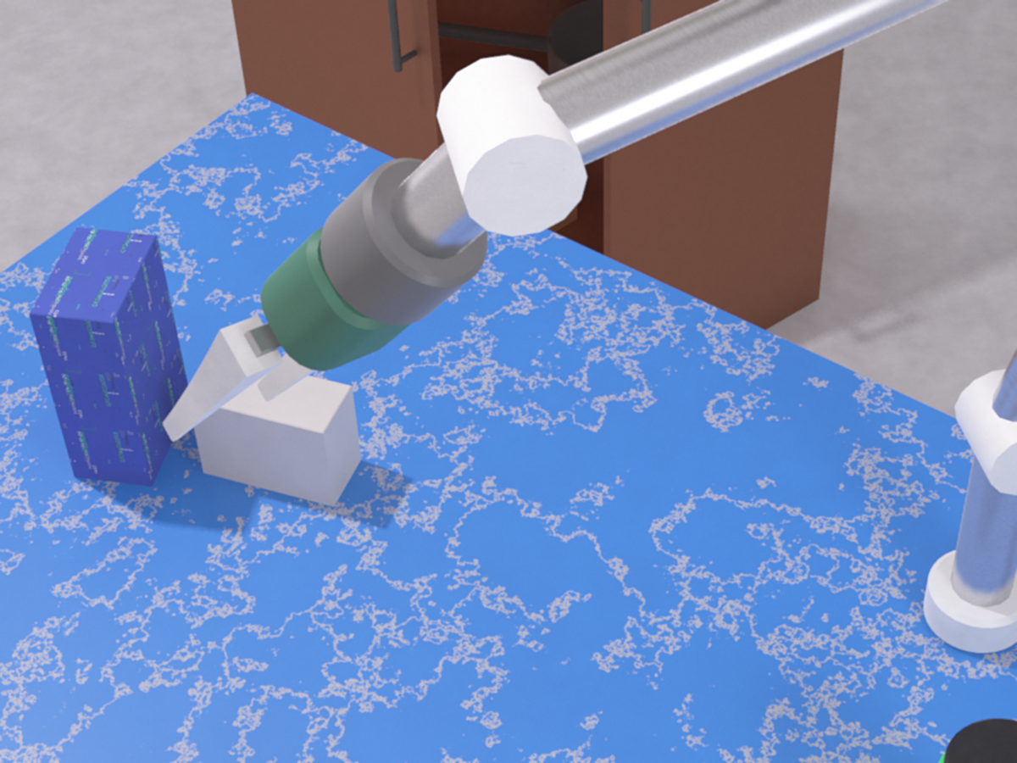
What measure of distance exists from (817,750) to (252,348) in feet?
1.755

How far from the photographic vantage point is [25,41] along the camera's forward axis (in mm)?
3517

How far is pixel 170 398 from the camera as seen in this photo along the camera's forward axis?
150.5 centimetres

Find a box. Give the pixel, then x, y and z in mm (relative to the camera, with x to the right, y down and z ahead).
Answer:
(286, 440), at (-162, 43, 1431)

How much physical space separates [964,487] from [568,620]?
0.319 m

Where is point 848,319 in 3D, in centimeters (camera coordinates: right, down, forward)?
(50.6, -9.3, 291.7)

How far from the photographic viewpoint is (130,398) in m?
1.420

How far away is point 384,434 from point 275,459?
0.337 ft

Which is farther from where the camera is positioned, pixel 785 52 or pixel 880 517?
pixel 880 517

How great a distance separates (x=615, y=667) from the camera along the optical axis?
4.428 feet

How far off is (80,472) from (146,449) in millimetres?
64

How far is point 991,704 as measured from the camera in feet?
4.320

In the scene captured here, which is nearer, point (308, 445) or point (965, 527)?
point (965, 527)

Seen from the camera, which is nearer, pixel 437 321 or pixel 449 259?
pixel 449 259

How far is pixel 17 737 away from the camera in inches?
52.17

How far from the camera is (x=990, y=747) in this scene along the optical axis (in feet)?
3.682

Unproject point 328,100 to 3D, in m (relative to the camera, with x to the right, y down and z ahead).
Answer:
(-0.240, -0.374, 2.616)

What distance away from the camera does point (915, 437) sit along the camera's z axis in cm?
149.6
